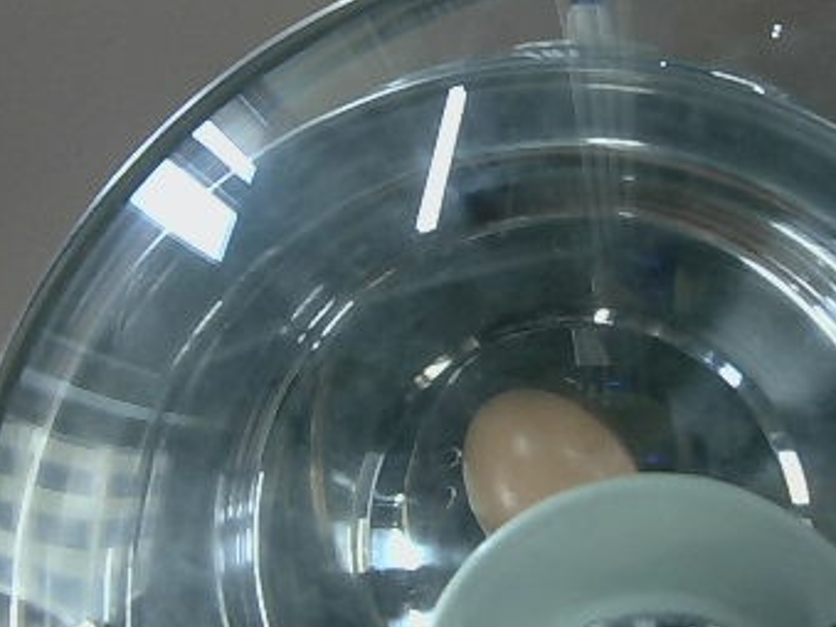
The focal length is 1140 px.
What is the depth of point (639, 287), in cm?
28.2
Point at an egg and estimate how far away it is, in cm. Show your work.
Location: (536, 445)
Edges: (463, 476), (597, 420)
Span in pixels = sqrt((597 - 463)**2 + (476 - 420)**2) = 145 px
Actual span ~ 3.8 cm
Distance from the camera = focal length * actual span / span in pixels = 1140 * 3.8 / 145 = 29.9 cm
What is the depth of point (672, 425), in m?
0.295
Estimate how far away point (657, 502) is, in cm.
15.6
